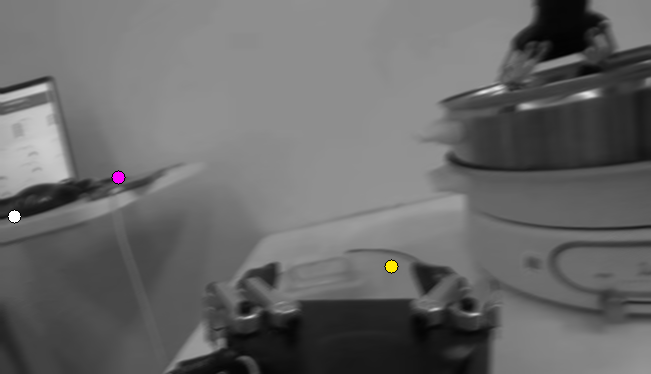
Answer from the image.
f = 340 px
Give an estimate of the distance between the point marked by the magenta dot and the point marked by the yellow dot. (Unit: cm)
70.8 cm
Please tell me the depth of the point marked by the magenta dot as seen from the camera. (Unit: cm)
82.6 cm
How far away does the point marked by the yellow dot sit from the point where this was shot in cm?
49.9 cm
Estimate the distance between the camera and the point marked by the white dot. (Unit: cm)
48.4 cm
